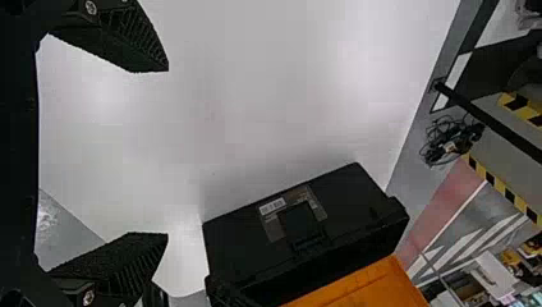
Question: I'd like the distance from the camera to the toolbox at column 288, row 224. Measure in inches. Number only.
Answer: 18.6

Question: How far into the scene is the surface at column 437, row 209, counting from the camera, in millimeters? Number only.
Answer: 3333

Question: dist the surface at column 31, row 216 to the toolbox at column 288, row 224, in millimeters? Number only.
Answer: 405

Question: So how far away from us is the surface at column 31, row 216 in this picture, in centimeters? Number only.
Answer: 9.6

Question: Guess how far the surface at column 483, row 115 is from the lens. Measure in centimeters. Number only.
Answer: 145.0

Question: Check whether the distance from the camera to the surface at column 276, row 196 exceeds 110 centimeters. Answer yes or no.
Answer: no

